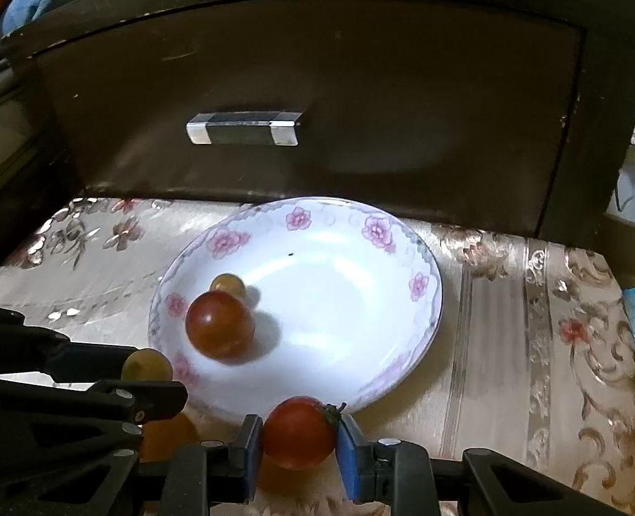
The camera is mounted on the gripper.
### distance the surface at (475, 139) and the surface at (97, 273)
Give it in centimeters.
32.3

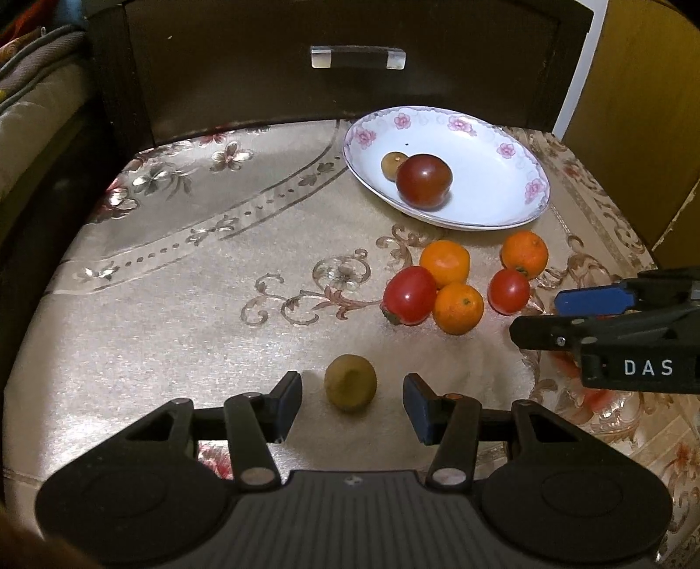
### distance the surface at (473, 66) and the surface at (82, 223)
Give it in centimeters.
42.6

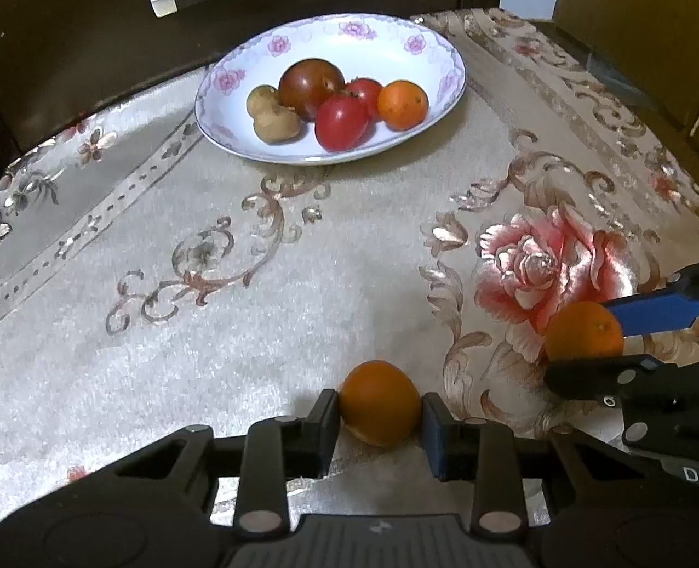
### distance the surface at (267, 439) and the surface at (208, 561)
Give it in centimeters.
4.2

